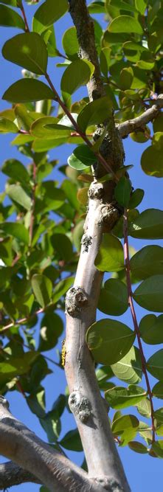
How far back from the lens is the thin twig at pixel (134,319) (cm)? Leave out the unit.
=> 92
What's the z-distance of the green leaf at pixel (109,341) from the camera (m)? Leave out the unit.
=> 0.88
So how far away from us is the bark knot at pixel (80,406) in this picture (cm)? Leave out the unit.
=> 82
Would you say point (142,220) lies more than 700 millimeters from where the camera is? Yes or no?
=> Yes
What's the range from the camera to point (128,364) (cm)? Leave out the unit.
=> 95
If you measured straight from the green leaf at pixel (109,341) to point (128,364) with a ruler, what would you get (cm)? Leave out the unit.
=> 8
